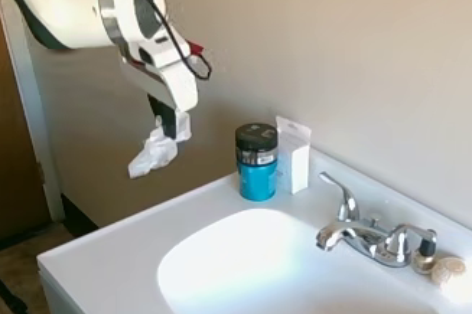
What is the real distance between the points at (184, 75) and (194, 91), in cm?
3.1
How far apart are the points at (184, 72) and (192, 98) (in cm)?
4.4
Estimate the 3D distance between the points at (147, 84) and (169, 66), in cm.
9.1
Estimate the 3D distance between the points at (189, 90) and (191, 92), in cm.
0.6
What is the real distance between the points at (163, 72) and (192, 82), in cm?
4.9
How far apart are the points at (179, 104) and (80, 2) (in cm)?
20.7
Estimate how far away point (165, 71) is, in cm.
86.5
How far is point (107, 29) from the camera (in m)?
0.761
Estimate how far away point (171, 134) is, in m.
1.017
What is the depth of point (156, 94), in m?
0.936
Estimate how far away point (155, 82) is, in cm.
91.8
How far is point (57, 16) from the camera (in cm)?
74.7
